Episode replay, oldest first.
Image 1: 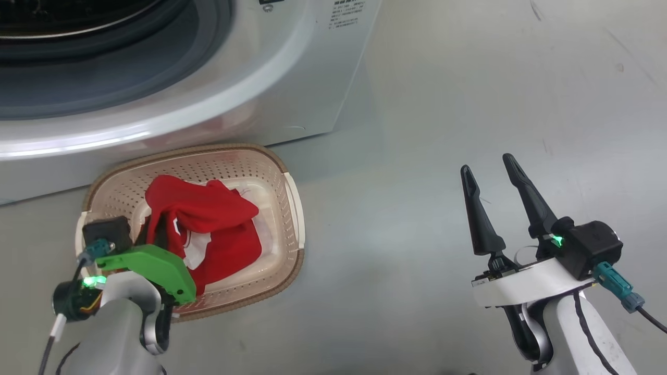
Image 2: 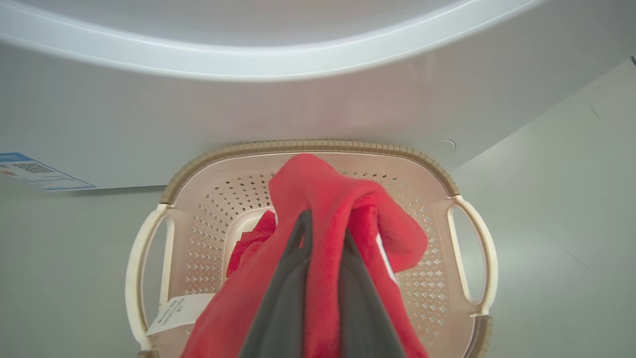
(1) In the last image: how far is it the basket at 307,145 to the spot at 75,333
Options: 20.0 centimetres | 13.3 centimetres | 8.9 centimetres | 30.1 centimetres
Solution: 30.1 centimetres
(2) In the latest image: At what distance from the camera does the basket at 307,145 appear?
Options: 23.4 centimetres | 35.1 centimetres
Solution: 23.4 centimetres
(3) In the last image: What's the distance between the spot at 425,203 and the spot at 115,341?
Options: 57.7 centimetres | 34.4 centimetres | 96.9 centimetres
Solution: 34.4 centimetres
